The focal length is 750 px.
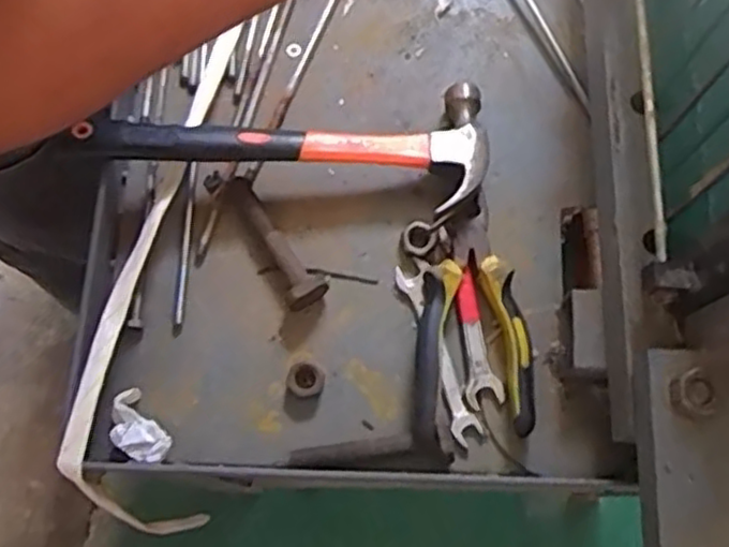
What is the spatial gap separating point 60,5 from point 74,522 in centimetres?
101.0

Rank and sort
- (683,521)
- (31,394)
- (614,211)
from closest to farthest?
(683,521), (614,211), (31,394)

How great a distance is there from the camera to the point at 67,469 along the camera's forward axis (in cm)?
50.0

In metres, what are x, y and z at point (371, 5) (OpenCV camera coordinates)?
(0.006, -0.238, 0.666)

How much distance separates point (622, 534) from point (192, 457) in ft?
2.829

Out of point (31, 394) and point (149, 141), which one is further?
point (31, 394)

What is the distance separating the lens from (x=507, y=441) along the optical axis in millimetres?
552

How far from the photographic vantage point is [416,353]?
0.538m

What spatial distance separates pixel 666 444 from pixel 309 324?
264mm

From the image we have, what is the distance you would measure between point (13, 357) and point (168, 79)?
0.653 metres

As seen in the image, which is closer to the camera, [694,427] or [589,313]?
[694,427]

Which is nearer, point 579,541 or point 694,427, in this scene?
point 694,427

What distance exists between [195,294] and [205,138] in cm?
12.0

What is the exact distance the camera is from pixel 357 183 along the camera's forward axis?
607 mm

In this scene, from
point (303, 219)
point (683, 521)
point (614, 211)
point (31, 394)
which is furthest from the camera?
point (31, 394)

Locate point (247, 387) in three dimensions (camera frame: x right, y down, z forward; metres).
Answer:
(-0.087, 0.085, 0.558)

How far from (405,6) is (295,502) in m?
0.787

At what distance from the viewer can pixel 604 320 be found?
1.747ft

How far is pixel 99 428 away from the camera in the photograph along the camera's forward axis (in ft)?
1.734

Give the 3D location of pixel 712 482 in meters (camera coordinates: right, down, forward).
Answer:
(0.203, 0.121, 0.436)

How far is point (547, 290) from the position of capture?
22.90 inches

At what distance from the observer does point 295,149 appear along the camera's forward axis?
0.577 meters

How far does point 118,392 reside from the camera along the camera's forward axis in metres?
0.545
